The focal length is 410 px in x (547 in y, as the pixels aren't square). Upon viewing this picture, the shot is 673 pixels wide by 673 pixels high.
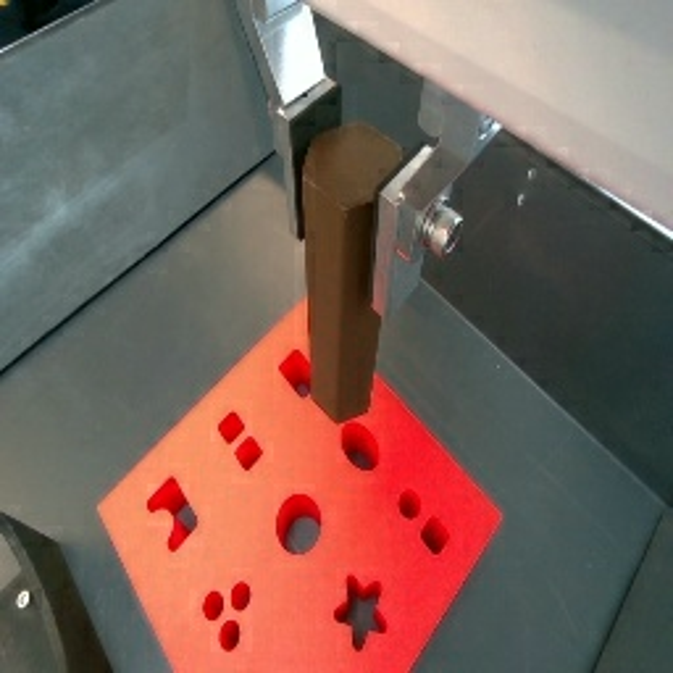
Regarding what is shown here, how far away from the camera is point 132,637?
0.330 meters

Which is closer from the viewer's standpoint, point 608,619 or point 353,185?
point 353,185

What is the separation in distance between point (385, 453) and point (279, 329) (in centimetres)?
13.2

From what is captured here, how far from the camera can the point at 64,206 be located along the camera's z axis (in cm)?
45.7

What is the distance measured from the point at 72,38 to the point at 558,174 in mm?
509

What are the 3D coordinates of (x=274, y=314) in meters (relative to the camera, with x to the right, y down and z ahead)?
(-0.061, -0.018, 0.459)

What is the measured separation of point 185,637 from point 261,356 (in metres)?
0.177

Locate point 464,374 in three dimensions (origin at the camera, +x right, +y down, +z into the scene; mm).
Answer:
(139, 30, 421)

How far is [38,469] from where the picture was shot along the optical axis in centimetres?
39.2

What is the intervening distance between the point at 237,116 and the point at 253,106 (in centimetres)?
2.6

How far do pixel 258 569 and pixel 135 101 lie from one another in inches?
16.89

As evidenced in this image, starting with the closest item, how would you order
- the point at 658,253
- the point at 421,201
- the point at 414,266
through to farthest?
1. the point at 421,201
2. the point at 414,266
3. the point at 658,253

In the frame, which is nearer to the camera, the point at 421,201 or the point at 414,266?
the point at 421,201

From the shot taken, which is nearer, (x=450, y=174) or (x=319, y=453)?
(x=450, y=174)

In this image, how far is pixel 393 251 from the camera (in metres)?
0.122

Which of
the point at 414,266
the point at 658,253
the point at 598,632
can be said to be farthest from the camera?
the point at 598,632

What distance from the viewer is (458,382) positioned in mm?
417

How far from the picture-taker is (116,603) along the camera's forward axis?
0.341 metres

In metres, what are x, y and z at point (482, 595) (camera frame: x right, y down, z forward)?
(0.127, 0.161, 0.336)

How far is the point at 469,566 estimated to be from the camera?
0.984 feet

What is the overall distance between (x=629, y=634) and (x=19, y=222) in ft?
2.078

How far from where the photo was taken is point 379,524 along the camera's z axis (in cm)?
31.4

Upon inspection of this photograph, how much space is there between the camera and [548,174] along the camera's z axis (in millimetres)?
315
